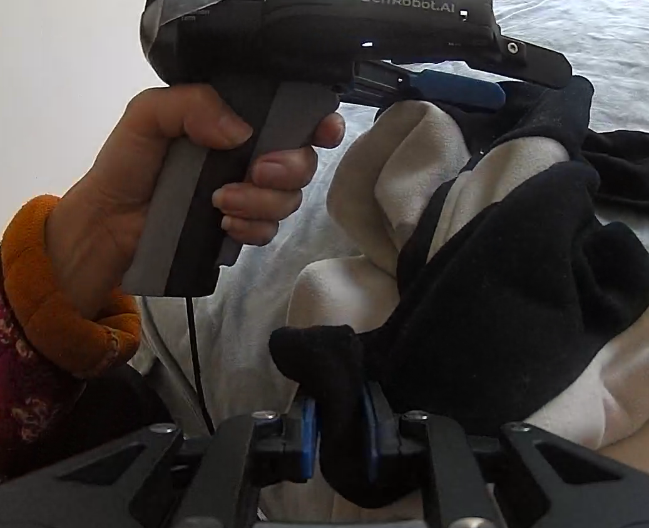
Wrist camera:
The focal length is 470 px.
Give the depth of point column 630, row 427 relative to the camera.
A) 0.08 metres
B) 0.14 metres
B) 0.14 metres
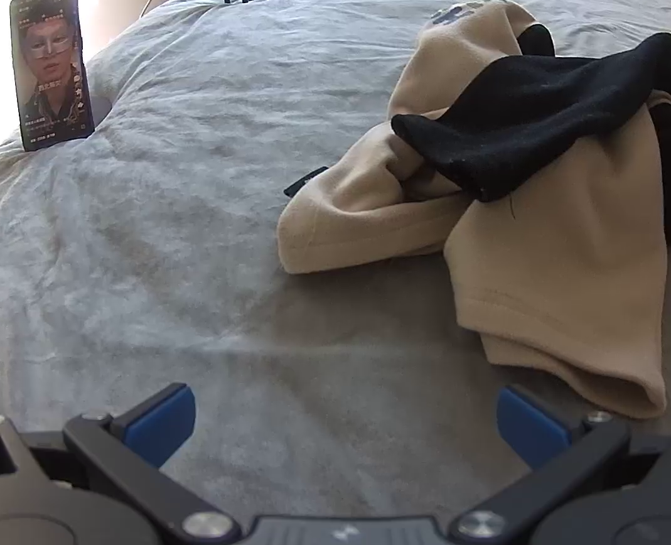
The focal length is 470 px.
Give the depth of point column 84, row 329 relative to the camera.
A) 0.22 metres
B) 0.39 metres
A) 0.22 metres
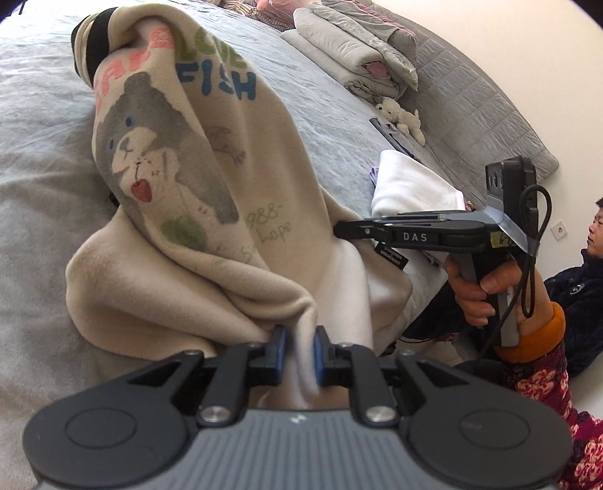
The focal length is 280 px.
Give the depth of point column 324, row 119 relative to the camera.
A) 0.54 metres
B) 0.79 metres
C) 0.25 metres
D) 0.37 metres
A) 0.54 metres
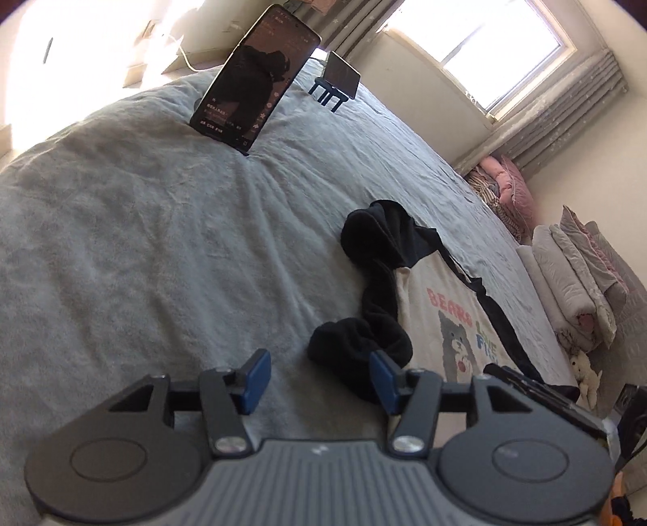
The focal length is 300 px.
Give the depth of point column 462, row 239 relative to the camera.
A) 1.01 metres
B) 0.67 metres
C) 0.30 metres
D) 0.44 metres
B) 0.67 metres
